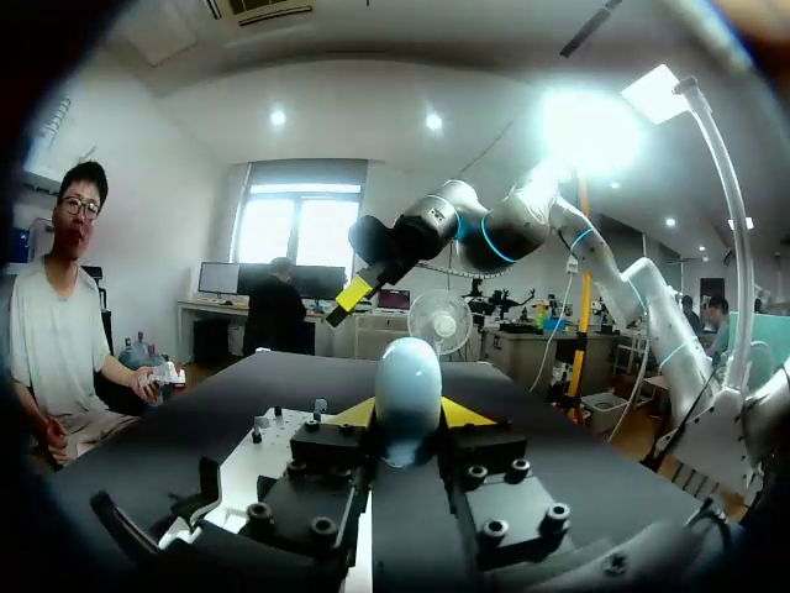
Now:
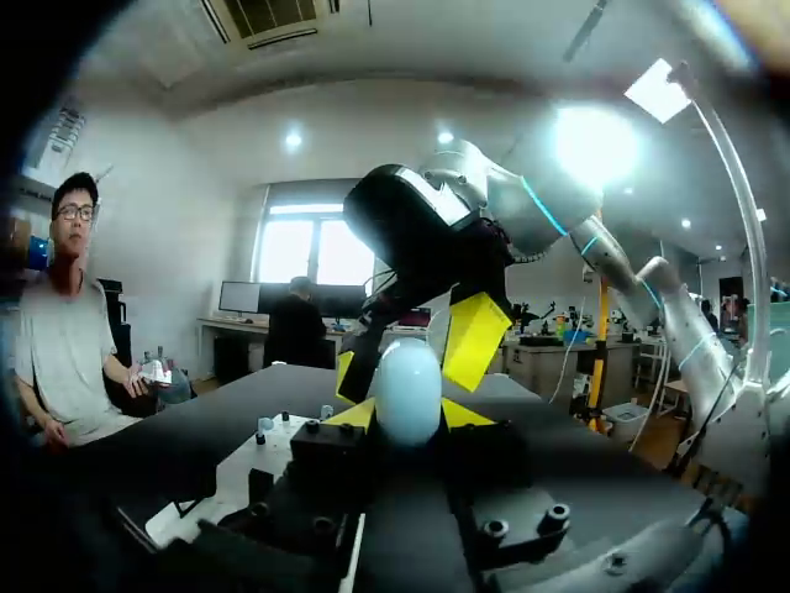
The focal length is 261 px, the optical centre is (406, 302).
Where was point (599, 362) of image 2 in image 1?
[579, 353]
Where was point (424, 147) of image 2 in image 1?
[410, 128]
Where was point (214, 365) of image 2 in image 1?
[193, 348]
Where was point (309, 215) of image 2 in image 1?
[290, 194]
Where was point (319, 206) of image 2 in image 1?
[300, 186]
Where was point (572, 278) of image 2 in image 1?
[552, 266]
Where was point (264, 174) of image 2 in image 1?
[247, 153]
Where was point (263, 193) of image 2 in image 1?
[244, 171]
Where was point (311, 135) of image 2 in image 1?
[297, 114]
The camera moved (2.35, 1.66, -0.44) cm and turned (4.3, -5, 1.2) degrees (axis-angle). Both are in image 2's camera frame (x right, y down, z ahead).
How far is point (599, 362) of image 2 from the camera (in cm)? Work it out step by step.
Match in image 1: (579, 353)
Lens distortion: too large to triangulate
Estimated depth ≈ 77.2 cm
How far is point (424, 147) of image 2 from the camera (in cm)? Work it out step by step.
Match in image 1: (410, 128)
Lens distortion: too large to triangulate
Estimated depth ≈ 224.3 cm
